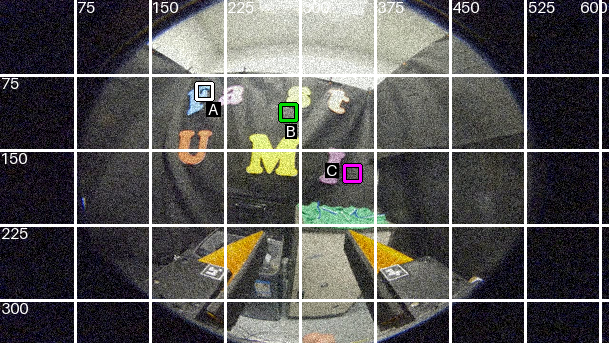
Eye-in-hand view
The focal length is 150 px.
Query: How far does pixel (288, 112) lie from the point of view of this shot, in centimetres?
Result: 106.0
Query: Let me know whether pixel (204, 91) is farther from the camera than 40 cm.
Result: yes
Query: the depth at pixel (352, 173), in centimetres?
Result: 112.6
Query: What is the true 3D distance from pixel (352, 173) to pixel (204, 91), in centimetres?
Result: 149.8
